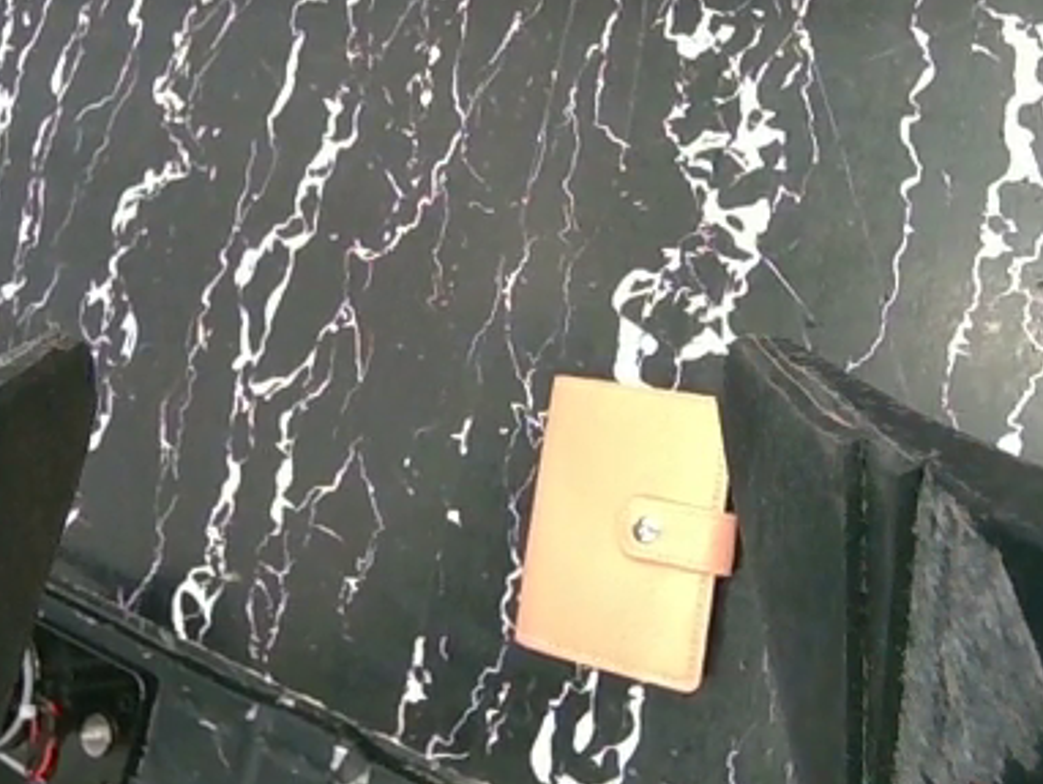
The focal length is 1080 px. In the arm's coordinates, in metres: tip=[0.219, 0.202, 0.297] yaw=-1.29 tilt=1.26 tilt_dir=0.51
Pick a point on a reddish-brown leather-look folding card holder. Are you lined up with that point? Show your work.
Reddish-brown leather-look folding card holder: pixel (629, 553)
Where the gripper would land, going straight down: (874, 485)
Offset right in the image ≈ -0.083 m
Offset up in the image ≈ -0.022 m
Image right, in the arm's axes = (cos(yaw), sin(yaw)) = (cos(-1.29), sin(-1.29)) = (0.277, -0.961)
Image up, in the arm's axes = (-sin(yaw), cos(yaw)) = (0.961, 0.277)
Move = offset right × image right + offset up × image up = -0.083 × (0.277, -0.961) + (-0.022) × (0.961, 0.277) = (-0.044, 0.074) m
New position = tip + move = (0.219, 0.202) + (-0.044, 0.074) = (0.175, 0.276) m
Distance to move = √((-0.044)² + 0.074²) = 0.086 m
Lined up (within 0.02 m)? 0.086 ≥ 0.02, so no
